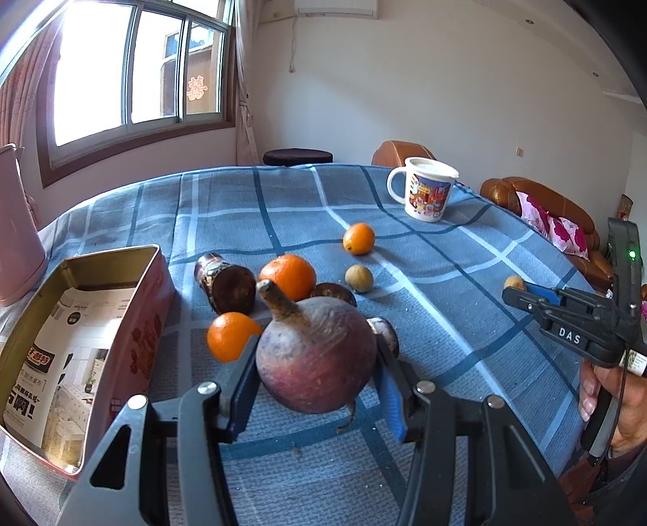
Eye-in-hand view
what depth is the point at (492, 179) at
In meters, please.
approx. 1.913 m
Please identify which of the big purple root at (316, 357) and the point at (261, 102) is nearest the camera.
the big purple root at (316, 357)
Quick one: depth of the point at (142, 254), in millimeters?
approx. 189 mm
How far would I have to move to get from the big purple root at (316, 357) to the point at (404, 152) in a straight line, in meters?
approx. 1.447 m
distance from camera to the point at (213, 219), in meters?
approx. 0.321 m
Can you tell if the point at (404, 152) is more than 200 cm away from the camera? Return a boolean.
false
